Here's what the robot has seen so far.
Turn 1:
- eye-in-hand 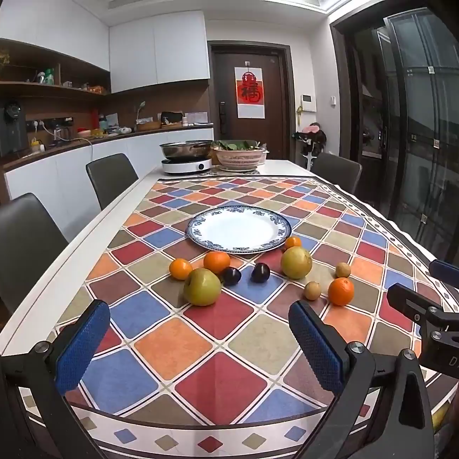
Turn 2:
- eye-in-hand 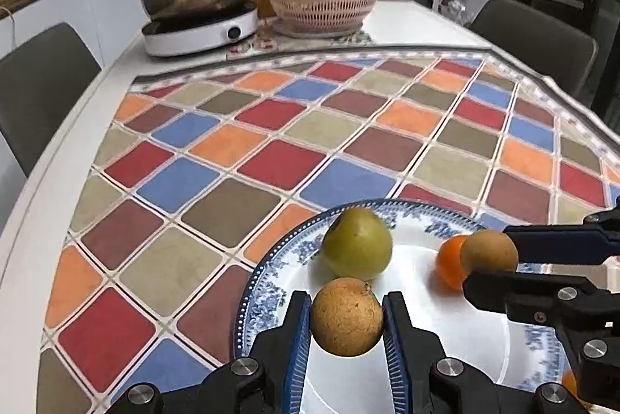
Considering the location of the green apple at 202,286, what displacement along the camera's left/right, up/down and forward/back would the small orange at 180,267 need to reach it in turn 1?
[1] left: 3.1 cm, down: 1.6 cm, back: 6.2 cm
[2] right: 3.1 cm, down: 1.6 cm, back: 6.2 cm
[2] right: 3.1 cm, down: 1.6 cm, back: 6.2 cm
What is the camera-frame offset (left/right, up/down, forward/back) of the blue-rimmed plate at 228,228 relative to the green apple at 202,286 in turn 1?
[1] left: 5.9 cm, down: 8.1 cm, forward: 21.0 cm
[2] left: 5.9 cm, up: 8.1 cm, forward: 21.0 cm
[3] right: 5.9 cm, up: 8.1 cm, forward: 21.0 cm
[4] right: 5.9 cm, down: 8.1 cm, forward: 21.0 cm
[3] right: 5.9 cm, up: 8.1 cm, forward: 21.0 cm
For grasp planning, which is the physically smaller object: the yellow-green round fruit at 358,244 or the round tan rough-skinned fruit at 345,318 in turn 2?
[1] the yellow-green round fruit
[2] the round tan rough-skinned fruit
[2] the round tan rough-skinned fruit
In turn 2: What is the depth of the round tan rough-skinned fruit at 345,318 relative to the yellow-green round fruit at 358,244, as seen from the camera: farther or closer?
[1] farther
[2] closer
[2] closer
